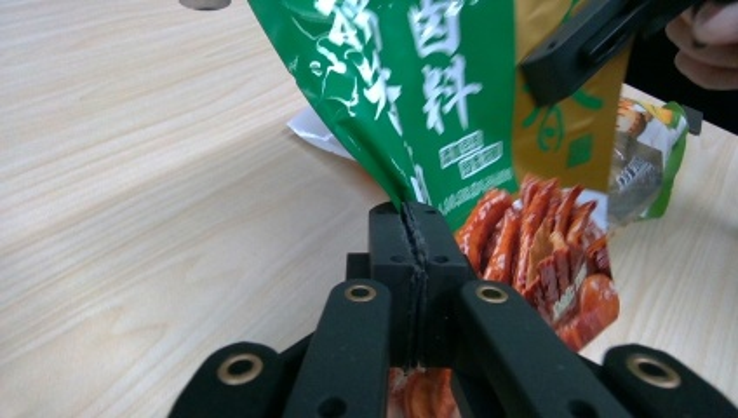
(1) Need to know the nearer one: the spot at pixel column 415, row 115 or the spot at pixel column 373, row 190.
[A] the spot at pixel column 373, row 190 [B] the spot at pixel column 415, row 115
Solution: B
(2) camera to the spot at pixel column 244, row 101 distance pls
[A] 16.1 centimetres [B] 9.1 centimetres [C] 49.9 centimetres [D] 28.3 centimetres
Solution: D
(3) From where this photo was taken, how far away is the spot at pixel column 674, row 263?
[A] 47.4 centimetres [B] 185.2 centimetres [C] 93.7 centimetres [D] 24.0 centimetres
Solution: D
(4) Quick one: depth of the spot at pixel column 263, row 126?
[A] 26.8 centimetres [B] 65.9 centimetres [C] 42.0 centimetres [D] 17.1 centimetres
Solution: A
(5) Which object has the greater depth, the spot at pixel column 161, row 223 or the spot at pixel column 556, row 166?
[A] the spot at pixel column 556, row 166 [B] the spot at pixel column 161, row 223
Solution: B
